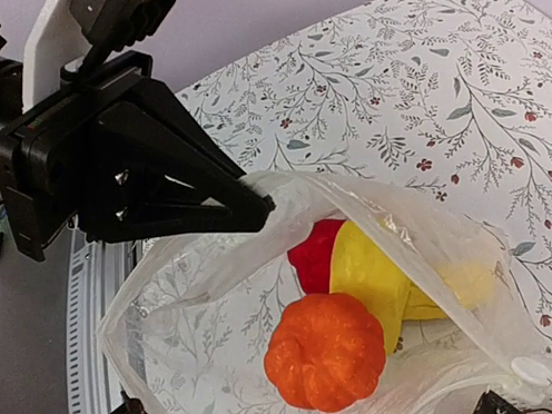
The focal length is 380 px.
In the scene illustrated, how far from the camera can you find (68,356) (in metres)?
0.464

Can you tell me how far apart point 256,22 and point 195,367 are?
1.982 ft

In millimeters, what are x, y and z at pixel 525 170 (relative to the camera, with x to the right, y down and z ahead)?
(261, -41, 338)

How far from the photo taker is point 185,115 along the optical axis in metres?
0.157

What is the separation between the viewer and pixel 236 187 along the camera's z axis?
0.496 feet

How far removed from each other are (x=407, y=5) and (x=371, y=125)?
29.8 cm

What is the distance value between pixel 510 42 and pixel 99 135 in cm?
54.4

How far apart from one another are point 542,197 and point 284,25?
0.565 metres

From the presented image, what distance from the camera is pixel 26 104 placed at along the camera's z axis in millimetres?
125

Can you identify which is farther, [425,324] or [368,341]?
[425,324]

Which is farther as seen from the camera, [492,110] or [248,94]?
[248,94]

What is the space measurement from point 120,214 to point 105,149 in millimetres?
33

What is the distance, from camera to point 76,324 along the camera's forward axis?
1.608ft

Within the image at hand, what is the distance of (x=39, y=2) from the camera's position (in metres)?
0.531

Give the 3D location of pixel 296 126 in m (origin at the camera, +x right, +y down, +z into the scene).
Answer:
(0.027, -0.109, 0.507)

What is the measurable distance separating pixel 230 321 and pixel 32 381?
0.380m

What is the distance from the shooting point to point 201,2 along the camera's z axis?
62.0cm

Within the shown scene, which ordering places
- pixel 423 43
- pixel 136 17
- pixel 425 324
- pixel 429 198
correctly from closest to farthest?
pixel 136 17, pixel 425 324, pixel 429 198, pixel 423 43

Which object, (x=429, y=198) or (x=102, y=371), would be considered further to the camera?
(x=102, y=371)

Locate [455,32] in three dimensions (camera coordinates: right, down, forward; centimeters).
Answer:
(26.5, -26.8, 48.8)

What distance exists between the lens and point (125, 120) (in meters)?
0.136

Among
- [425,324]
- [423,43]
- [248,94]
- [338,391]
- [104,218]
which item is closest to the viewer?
[104,218]

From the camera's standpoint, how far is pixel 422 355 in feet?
0.958
